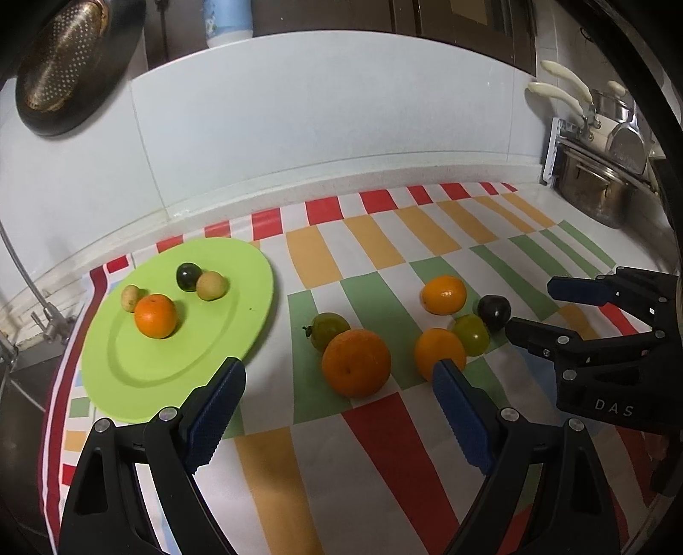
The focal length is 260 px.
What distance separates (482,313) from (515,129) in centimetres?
43.4

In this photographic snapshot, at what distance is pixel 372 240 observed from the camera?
27.8 centimetres

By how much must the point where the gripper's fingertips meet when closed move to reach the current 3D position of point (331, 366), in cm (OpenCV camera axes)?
(-0.4, 0.7, 1.0)

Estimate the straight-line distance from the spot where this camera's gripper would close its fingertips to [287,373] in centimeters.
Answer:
5.6

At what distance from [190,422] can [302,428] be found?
8.8 cm

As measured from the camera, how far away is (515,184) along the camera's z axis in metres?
0.399

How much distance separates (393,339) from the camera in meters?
0.183

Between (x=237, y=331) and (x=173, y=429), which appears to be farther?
(x=237, y=331)

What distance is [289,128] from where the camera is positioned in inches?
10.72

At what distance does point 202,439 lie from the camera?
0.219ft

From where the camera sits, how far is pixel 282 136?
27.7 centimetres

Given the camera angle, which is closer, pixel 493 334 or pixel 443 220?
pixel 493 334

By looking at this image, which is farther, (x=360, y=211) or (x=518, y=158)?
(x=518, y=158)

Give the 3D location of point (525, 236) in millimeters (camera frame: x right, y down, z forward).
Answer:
(242, -70, 273)

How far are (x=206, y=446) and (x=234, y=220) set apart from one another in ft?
0.953

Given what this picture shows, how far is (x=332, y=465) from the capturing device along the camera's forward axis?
0.400 ft

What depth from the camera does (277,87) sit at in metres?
0.233

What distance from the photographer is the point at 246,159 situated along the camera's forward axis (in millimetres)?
281

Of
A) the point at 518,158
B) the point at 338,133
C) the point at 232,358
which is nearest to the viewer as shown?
the point at 232,358

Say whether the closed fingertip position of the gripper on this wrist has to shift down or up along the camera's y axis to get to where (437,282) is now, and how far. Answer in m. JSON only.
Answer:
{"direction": "up", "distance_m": 0.040}

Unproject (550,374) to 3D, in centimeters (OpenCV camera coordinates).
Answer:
(15.7, 6.3, 14.1)

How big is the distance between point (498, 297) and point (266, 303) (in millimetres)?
177

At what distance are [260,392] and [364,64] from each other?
36.8 centimetres

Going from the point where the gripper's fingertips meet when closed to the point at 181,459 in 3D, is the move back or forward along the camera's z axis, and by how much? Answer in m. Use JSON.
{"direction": "back", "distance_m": 0.079}

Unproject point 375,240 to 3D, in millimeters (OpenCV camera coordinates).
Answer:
(40, -53, 278)

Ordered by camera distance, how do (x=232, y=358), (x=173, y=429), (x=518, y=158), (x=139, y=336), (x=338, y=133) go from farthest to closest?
(x=518, y=158), (x=338, y=133), (x=139, y=336), (x=232, y=358), (x=173, y=429)

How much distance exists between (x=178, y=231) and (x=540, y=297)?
1.378 feet
